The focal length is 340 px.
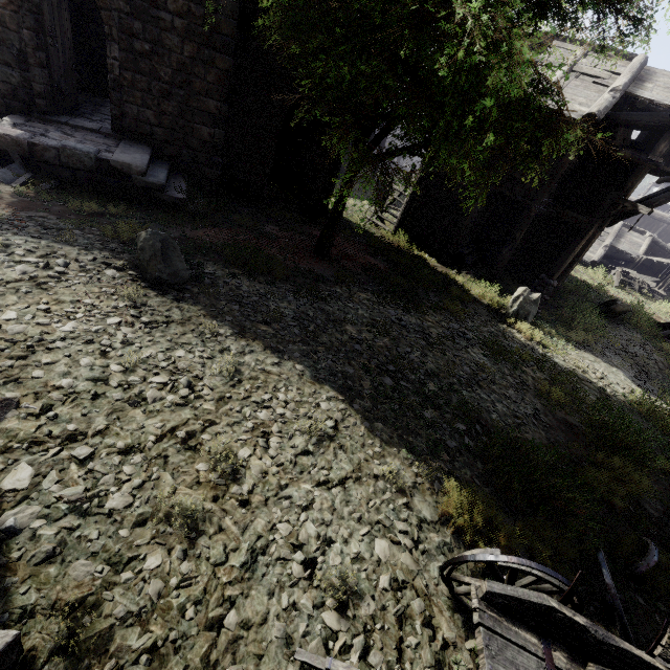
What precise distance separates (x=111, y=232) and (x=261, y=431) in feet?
20.7

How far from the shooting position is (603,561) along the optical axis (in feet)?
13.9

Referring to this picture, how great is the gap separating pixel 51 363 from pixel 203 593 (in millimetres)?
3369

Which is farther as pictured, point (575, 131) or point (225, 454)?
point (575, 131)

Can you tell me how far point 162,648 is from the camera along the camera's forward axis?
255cm

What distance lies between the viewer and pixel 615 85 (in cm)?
1218

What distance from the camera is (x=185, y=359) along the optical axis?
5148mm

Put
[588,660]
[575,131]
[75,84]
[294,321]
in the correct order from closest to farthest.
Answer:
1. [588,660]
2. [575,131]
3. [294,321]
4. [75,84]

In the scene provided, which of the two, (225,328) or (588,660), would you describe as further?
(225,328)

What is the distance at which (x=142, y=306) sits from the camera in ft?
19.3

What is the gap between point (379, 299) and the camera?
9.70m

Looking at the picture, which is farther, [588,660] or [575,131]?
[575,131]

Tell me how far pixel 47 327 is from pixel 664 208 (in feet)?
221

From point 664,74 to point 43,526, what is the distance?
22166 millimetres

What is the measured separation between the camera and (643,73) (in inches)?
525

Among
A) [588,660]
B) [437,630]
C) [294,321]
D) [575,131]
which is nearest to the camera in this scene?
[588,660]

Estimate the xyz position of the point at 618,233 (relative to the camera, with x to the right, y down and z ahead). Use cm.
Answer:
(2412, -860, 2853)

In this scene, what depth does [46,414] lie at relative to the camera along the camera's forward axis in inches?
146

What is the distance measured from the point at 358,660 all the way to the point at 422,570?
3.91 feet

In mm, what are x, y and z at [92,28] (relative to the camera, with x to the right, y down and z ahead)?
(-9258, -11697, 12797)

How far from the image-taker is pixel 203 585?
2951mm

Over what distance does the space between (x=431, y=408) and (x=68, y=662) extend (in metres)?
5.59

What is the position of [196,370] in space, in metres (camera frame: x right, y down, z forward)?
(-2.09, 0.53, 5.05)
